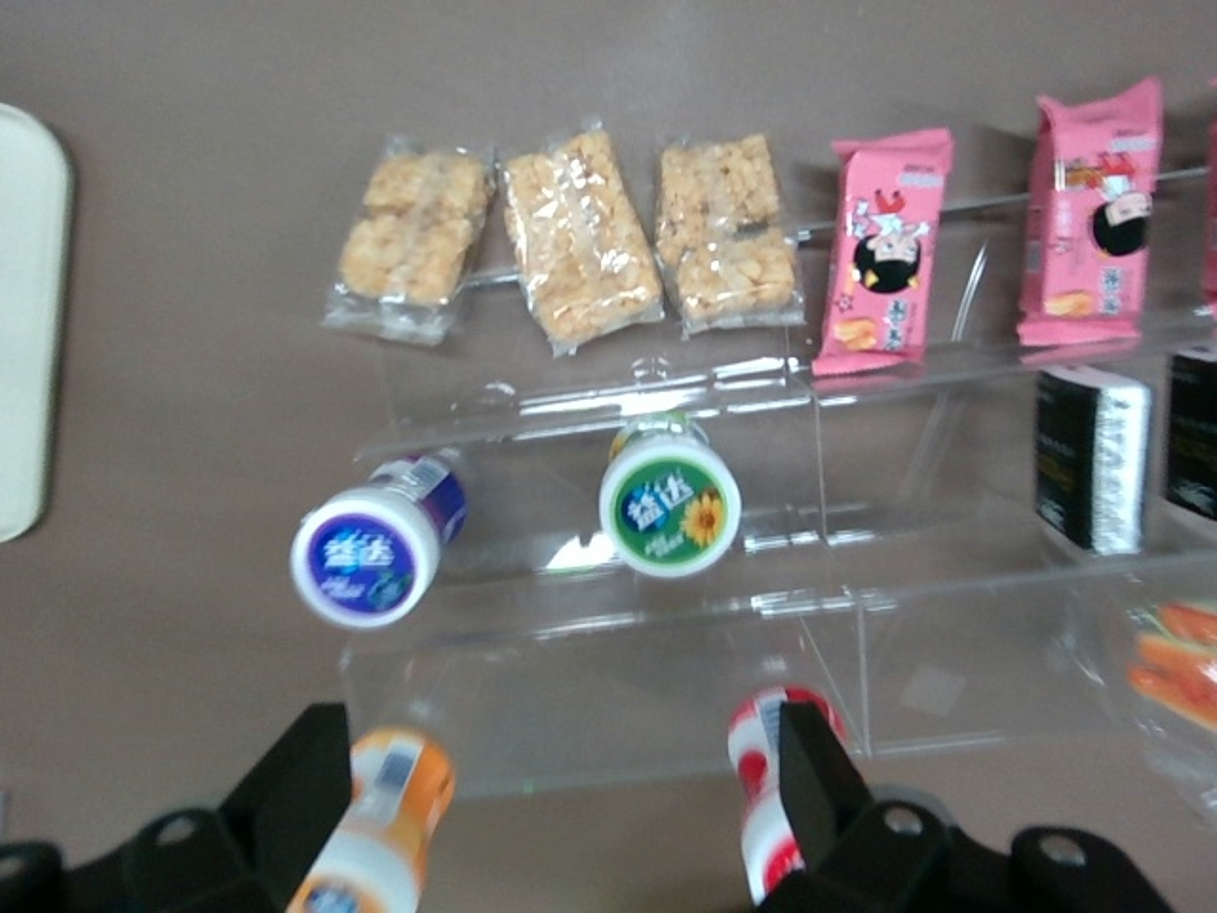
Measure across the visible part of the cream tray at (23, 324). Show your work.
Physical span ≈ 24.3 cm
Edges: (37, 120), (37, 522)
Span in the image = 522 - 120 = 402 px
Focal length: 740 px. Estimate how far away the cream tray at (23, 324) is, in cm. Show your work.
Distance from the camera = focal length * physical span / span in the image = 740 * 24.3 / 402 = 44.7 cm
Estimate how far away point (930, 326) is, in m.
0.43
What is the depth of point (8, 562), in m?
0.48
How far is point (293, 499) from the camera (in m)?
0.47
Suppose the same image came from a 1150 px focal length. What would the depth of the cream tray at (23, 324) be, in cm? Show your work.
Distance from the camera = focal length * physical span / span in the image = 1150 * 24.3 / 402 = 69.5 cm
